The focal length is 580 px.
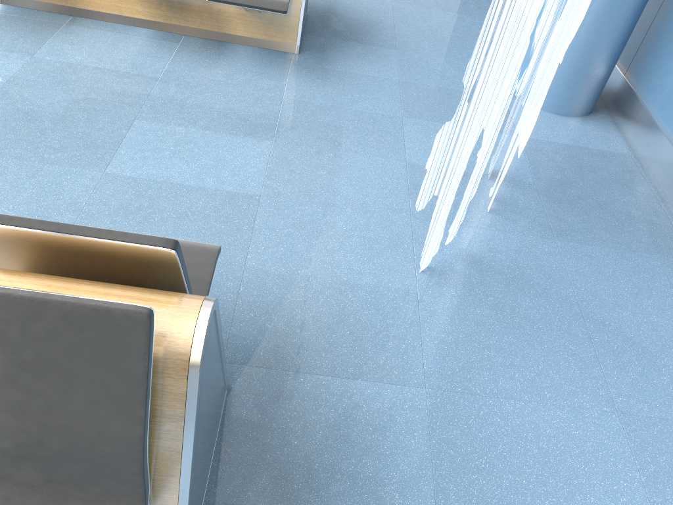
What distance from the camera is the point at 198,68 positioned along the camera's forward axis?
3.62m

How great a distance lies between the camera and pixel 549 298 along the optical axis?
102 inches

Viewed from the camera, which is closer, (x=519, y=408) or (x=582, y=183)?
(x=519, y=408)

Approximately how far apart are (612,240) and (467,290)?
0.97 metres

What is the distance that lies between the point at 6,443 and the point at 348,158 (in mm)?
2300

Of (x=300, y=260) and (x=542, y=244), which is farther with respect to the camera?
(x=542, y=244)

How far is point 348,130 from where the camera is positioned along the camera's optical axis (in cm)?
336

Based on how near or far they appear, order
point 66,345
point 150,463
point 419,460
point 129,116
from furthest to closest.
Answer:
point 129,116, point 419,460, point 150,463, point 66,345

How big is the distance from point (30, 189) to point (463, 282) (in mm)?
1956

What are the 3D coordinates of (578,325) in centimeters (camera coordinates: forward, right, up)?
(249, 103, -31)

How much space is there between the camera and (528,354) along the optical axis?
2325mm

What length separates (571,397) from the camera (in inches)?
86.7

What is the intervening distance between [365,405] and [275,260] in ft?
2.51

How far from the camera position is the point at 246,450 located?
1.84 m

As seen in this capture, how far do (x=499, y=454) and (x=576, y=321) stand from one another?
81 cm

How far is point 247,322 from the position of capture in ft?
7.28

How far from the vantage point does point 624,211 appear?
320 centimetres

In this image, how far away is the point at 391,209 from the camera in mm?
2877

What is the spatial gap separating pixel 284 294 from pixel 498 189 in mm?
1235

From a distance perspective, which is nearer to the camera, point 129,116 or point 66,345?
point 66,345

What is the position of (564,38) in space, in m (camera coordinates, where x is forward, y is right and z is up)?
(2.33, 0.91, 0.86)

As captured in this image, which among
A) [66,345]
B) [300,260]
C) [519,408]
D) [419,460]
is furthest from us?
[300,260]

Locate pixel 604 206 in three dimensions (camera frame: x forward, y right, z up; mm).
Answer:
(3197, 1469, 251)
